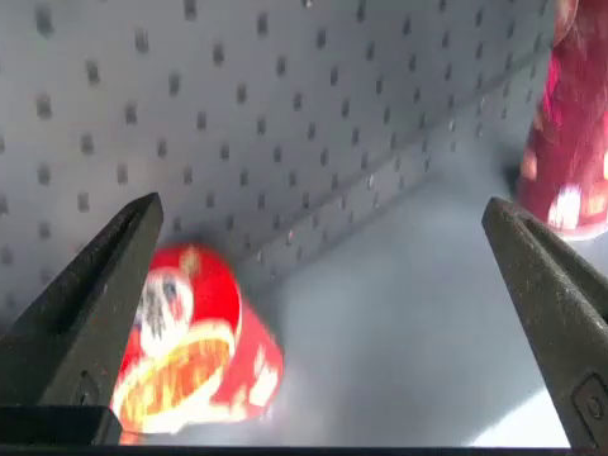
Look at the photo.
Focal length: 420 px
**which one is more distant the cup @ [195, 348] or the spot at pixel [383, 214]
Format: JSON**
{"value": "spot at pixel [383, 214]"}

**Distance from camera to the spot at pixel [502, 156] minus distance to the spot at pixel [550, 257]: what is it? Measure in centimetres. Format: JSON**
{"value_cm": 23.4}

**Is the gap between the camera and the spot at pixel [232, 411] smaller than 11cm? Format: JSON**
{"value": false}

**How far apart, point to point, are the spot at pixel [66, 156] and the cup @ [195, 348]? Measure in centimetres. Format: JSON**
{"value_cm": 11.5}

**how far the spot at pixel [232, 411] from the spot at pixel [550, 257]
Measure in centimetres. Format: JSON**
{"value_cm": 21.3}

